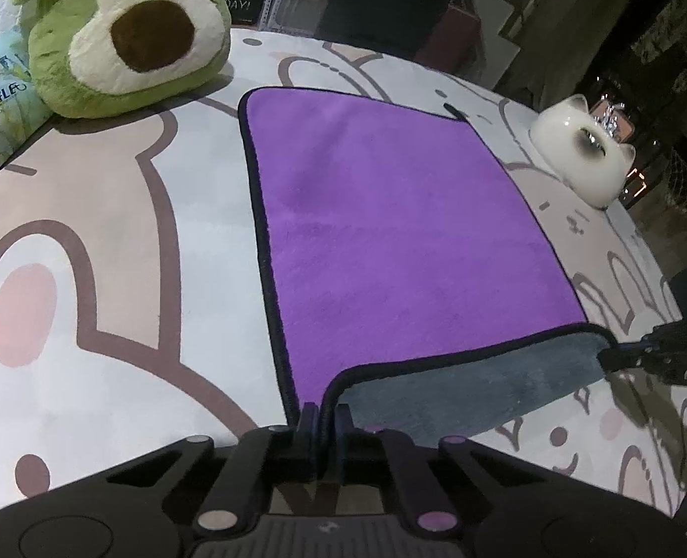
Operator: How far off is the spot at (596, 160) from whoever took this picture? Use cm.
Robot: 43.7
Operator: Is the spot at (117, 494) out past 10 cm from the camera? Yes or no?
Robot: no
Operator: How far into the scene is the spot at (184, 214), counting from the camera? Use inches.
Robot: 8.4
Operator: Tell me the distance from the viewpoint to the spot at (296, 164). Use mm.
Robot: 266
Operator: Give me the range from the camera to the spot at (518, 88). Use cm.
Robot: 266.1
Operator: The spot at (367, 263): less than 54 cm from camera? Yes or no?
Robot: yes
